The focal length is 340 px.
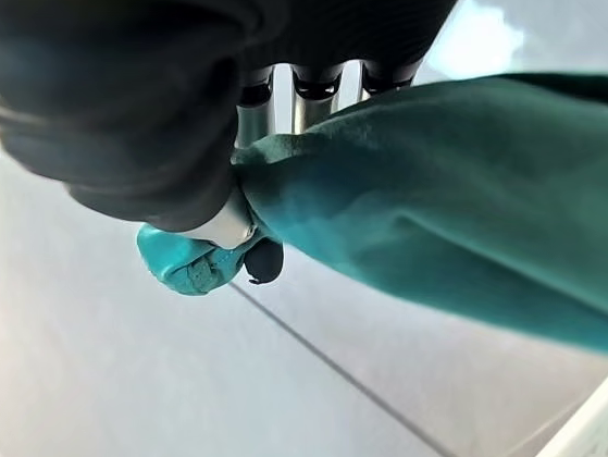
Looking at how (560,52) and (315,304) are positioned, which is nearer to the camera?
(560,52)

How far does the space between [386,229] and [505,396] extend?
0.485 metres

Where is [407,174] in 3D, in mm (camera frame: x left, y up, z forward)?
(-21, 11, 74)

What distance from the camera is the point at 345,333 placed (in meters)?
0.518

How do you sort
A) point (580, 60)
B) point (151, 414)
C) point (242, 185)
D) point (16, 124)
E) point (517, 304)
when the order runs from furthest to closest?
point (151, 414) > point (580, 60) > point (242, 185) > point (517, 304) > point (16, 124)

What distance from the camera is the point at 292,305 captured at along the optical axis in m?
0.552

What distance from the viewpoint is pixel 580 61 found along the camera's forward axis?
403 mm

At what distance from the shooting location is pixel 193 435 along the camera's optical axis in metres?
0.650

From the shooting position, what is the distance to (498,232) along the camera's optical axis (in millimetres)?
67

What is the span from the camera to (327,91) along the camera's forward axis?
0.118m

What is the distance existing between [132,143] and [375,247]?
0.176ft

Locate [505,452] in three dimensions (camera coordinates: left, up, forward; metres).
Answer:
(-0.258, -0.288, 0.447)

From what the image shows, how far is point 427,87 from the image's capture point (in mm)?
79

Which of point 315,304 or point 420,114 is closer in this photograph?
point 420,114

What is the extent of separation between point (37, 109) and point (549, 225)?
8.2 centimetres

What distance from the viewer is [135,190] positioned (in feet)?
0.193

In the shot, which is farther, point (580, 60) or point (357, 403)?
point (357, 403)

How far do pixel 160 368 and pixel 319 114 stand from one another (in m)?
0.713

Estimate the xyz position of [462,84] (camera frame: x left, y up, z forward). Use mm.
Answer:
(-32, 29, 75)

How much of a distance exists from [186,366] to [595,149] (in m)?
0.714

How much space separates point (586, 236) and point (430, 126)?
34 millimetres

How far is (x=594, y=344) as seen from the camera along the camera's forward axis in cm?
6.6

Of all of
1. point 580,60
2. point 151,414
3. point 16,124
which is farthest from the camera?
point 151,414
